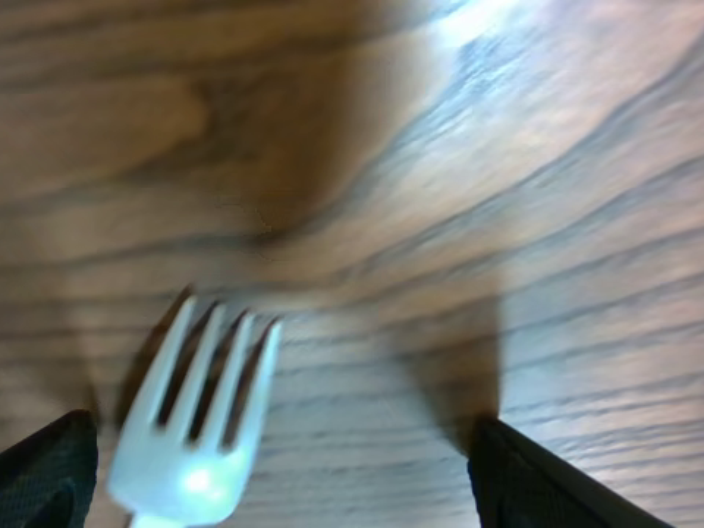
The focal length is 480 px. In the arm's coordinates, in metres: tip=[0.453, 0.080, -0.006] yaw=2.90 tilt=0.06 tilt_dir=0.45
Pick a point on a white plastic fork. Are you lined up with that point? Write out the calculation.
White plastic fork: at (178, 477)
Going straight down, the gripper lands at: (281, 427)
Offset right in the picture: about -0.019 m
Offset up in the picture: about -0.004 m
Picture right, in the arm's axes = (cos(yaw), sin(yaw)) = (cos(2.90), sin(2.90)) = (-0.971, 0.239)
Picture up, in the arm's axes = (-sin(yaw), cos(yaw)) = (-0.239, -0.971)
Move = offset right * picture right + offset up * picture up = -0.019 * (-0.971, 0.239) + (-0.004) * (-0.239, -0.971) = (0.019, -0.001) m
New position = tip + move = (0.453, 0.080) + (0.019, -0.001) = (0.472, 0.079) m
Distance to move = sqrt(0.019^2 + (-0.001)^2) = 0.019 m
Lined up (within 0.02 m)? 0.019 < 0.02, so yes
